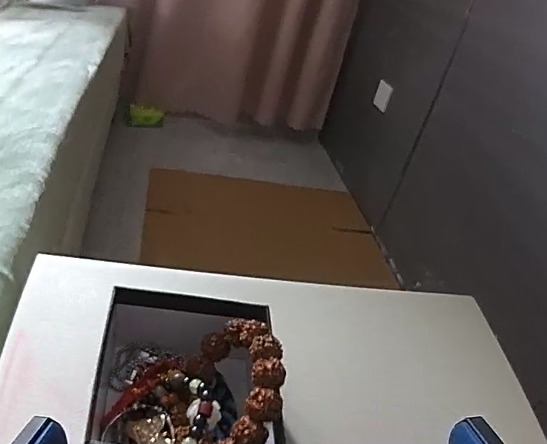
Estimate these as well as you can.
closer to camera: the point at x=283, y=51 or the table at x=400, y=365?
table at x=400, y=365
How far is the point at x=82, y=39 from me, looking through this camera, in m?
0.974
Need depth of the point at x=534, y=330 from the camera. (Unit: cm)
72.0
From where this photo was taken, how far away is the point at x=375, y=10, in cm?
144.9
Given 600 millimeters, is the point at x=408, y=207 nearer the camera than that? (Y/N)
N
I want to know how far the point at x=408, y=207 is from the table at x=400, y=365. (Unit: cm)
88.7
